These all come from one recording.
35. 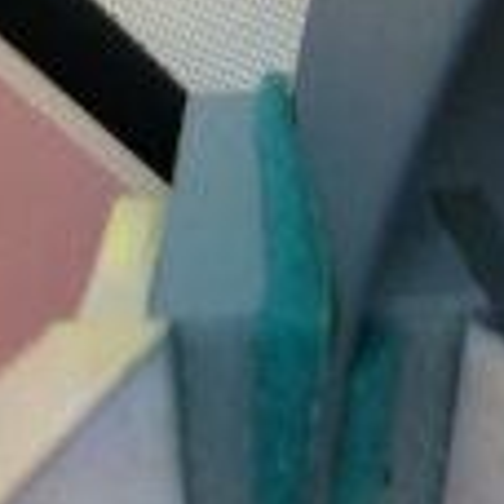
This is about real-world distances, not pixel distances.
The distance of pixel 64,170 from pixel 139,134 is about 2.9 cm.
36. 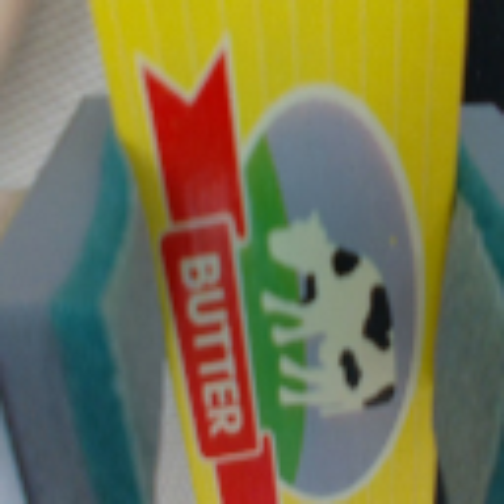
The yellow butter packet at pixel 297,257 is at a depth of 6.8 cm.
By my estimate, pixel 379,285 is 7.0 cm from the camera.
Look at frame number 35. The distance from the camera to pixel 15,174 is 13.2 cm.
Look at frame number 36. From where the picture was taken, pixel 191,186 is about 6.4 cm away.
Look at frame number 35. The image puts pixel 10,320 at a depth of 14.2 cm.
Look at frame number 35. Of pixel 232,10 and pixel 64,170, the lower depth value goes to pixel 64,170.
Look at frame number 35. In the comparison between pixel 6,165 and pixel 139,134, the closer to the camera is pixel 6,165.
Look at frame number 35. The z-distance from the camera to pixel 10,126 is 13.0 cm.
